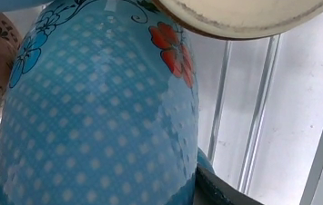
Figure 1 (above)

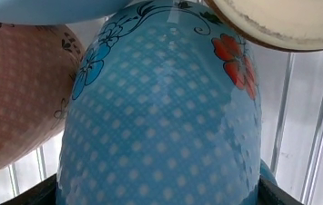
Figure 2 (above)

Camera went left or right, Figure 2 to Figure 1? Right.
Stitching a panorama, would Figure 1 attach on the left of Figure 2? No.
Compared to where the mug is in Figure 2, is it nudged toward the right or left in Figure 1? Left.
